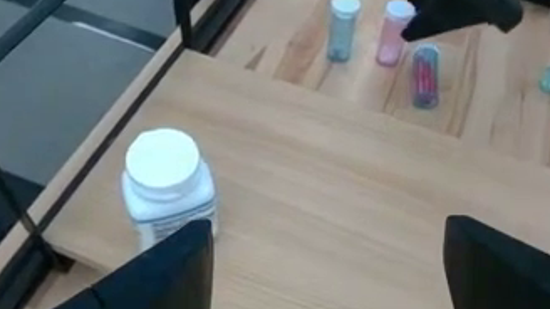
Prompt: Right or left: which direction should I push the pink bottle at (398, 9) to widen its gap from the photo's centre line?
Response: right

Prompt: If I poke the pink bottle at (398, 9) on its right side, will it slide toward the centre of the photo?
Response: yes

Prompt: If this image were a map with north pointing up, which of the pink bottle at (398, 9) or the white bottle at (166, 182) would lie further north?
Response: the pink bottle

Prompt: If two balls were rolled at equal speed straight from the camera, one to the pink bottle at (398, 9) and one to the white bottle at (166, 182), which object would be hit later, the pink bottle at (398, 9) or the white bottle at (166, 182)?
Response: the pink bottle

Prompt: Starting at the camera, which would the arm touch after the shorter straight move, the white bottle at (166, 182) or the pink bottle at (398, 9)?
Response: the white bottle

